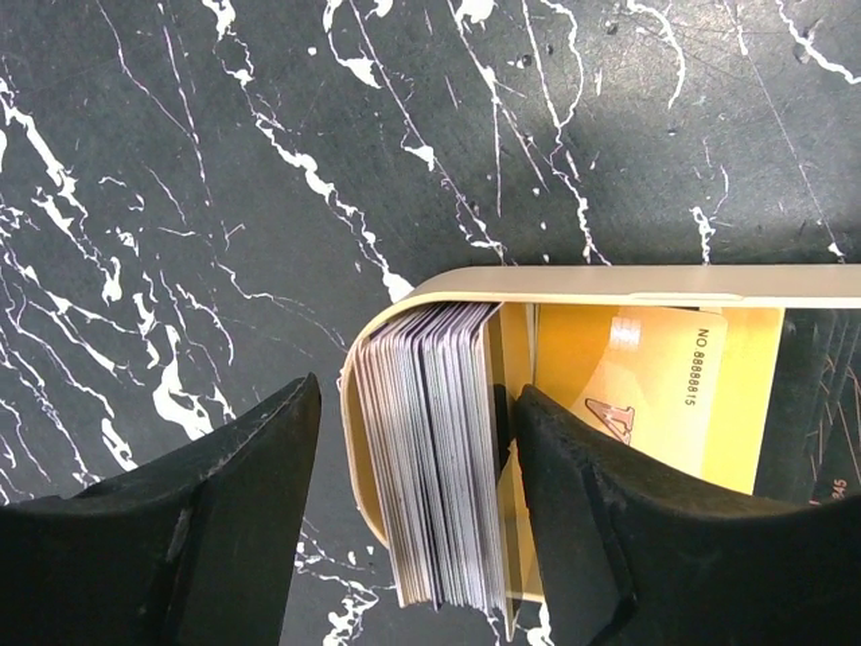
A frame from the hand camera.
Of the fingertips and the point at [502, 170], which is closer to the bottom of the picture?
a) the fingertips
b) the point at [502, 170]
a) the fingertips

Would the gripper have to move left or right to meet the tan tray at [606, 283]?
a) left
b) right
b) right

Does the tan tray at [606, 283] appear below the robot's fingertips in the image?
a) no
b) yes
a) no

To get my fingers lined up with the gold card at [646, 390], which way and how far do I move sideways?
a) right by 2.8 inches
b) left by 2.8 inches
a) right by 2.8 inches

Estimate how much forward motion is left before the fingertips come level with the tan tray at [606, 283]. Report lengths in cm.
1.2 centimeters

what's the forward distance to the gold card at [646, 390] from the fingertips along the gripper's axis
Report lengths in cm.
0.8 centimeters

